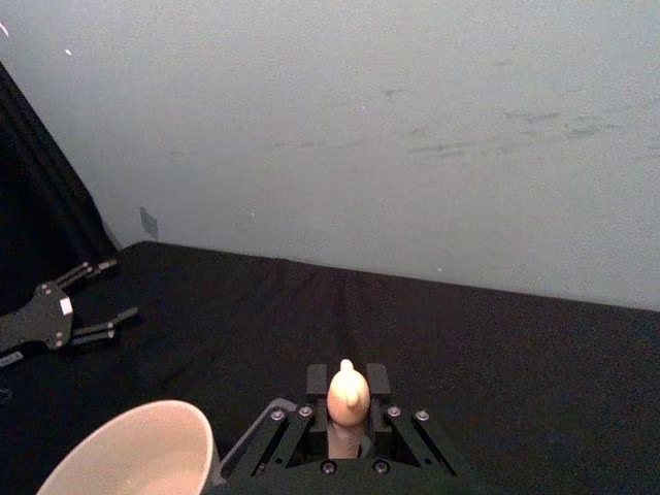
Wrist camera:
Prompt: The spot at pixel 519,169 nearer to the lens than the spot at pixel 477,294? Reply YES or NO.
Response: YES.

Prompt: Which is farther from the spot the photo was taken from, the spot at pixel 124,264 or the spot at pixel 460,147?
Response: The farther one is the spot at pixel 124,264.

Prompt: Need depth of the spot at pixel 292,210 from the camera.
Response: Approximately 562 millimetres.

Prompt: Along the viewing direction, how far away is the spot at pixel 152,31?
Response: Its depth is about 523 millimetres.

